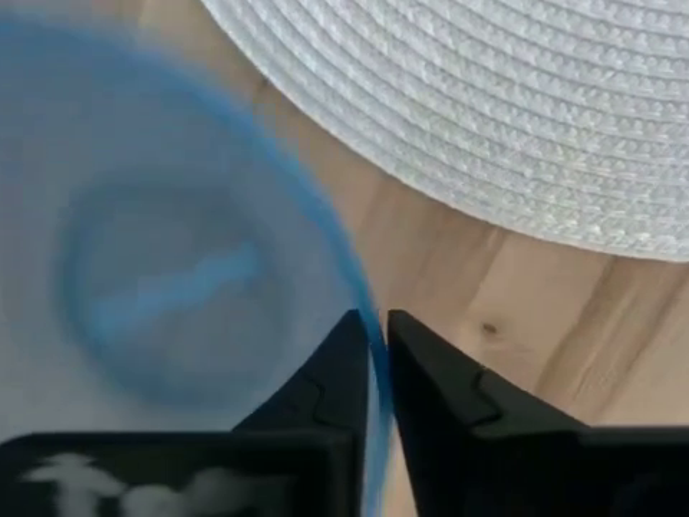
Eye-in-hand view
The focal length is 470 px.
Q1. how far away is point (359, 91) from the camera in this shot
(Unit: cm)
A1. ~14.6 cm.

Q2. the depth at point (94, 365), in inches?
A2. ~6.9 in.

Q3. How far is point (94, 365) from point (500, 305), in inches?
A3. ~5.9 in.

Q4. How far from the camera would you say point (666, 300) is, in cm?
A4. ~14.9 cm.

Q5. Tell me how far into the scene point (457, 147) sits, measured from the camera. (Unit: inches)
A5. ~5.7 in.

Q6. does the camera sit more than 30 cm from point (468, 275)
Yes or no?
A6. No.

